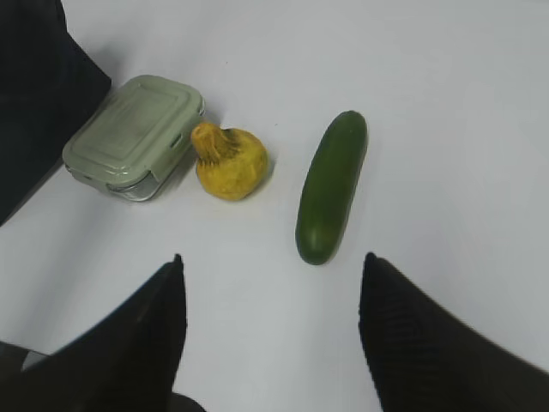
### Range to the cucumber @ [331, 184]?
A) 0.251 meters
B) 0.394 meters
B

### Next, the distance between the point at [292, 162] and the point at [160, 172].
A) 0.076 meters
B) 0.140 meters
B

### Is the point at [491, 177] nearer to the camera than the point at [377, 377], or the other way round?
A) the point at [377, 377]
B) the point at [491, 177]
A

